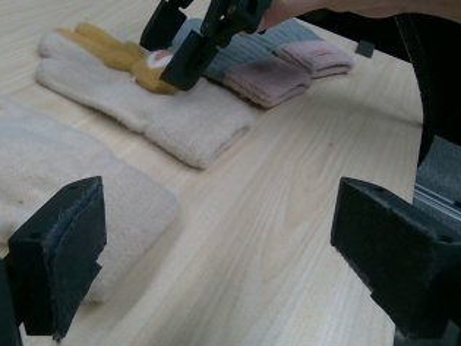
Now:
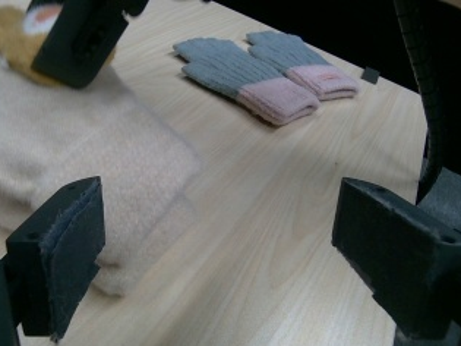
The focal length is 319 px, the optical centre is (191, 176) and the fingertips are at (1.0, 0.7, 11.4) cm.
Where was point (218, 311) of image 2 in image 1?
[207, 311]
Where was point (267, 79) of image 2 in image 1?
[254, 59]
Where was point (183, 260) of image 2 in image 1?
[168, 258]
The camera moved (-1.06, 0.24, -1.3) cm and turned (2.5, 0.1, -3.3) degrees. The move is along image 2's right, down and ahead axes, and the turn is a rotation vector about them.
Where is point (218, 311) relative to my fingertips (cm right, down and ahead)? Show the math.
Match in image 1: (207, 311)
Lens distortion: small
Corrected for the turn = (207, 311) rotated by (-2.5, -0.1, 3.3) degrees = (198, 328)
Shift in x = 198 − 218 = -20 px
Pixels from centre = 198 − 191 = 7 px
Depth = (focal length × move right − pixels from centre × move ahead) / shift = (319 × (-1.06) − 7 × (-1.3)) / (-20) = (-338.14 − (-9.1)) / (-20) = -329.04 / (-20) = 16.5 cm
Right of the camera = (x − centre x) × depth / focal length = (218 − 191) × 16.5 / 319 = 1.4 cm
Down from the camera = (y − centre y) × depth / focal length = (311 − 176) × 16.5 / 319 = 7.0 cm
From the fingertips = (right, down, depth) − fingertips = (1.4, 7.0, 16.5) − (1.0, 0.7, 11.4) = (0.4, 6.3, 5.1) cm
Would closing now pinch that exact spot? no
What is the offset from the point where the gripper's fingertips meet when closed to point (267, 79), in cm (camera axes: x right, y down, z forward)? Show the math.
Match in image 1: (254, 59)
Lens distortion: small
Corrected for the turn = (254, 59) rotated by (-2.5, -0.1, 3.3) degrees = (259, 78)
Shift in x = 259 − 267 = -8 px, too small to triangulate
Estimated depth ≈ 32.5 cm
Right of the camera = (x − centre x) × depth / focal length = (267 − 191) × 32.5 / 319 = 7.7 cm
Down from the camera = (y − centre y) × depth / focal length = (79 − 176) × 32.5 / 319 = -9.9 cm
From the fingertips = (right, down, depth) − fingertips = (7.7, -9.9, 32.5) − (1.0, 0.7, 11.4) = (6.7, -10.6, 21.1) cm
Would closing now pinch that exact spot? no
